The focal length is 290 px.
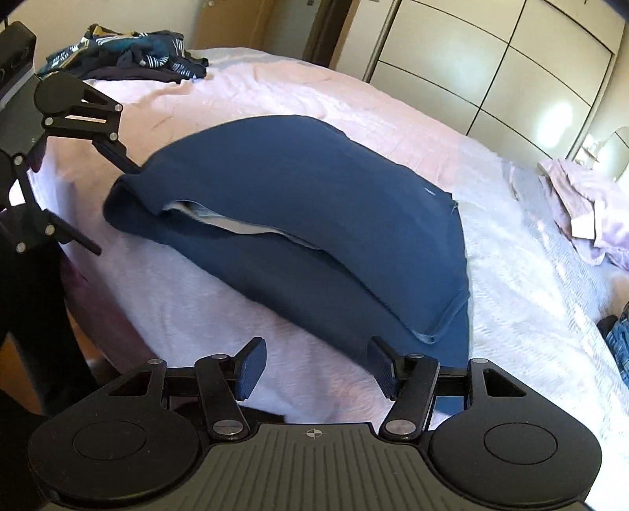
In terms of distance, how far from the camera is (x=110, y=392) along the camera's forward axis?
62 millimetres

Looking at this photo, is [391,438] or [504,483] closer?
[504,483]

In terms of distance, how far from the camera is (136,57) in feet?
1.475

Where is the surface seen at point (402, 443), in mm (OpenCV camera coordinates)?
(18, 37, 53)

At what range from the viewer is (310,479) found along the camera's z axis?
44 millimetres

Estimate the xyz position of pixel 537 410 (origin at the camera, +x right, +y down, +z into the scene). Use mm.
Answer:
(56, 35, 53)

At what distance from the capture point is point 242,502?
1.46 inches

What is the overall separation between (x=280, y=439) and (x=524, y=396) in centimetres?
6.6

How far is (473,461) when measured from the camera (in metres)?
0.044

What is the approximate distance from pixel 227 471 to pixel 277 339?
5.42 inches

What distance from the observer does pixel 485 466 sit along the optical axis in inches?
1.62

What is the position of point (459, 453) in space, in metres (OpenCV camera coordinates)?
(0.029, 0.037, 0.047)

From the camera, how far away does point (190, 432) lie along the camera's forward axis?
0.053m

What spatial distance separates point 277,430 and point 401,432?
2.7 cm

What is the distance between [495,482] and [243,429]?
0.054m

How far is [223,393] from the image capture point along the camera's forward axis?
71mm

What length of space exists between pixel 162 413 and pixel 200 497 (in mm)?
27

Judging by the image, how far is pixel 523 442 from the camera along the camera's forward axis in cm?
4.4
